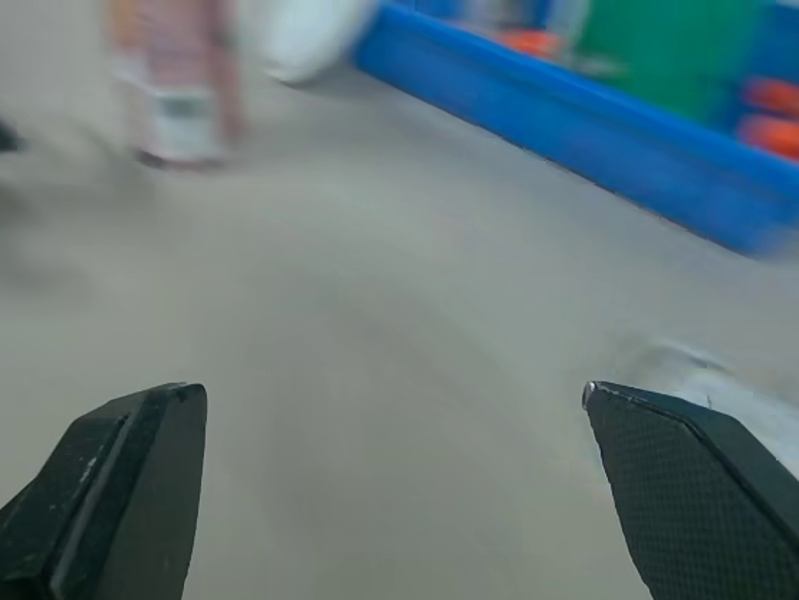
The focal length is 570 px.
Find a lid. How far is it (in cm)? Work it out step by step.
Location: (308, 36)
Edges: (263, 41), (355, 41)
Size in pixels = 355 − 263 = 92 px
Real size ≈ 7.0 cm
Distance from the camera = focal length × real size ÷ size in pixels = 570 × 7.0 ÷ 92 = 43.4 cm
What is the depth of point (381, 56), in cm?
44.9
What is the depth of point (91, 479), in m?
0.063
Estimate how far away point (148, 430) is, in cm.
7.2
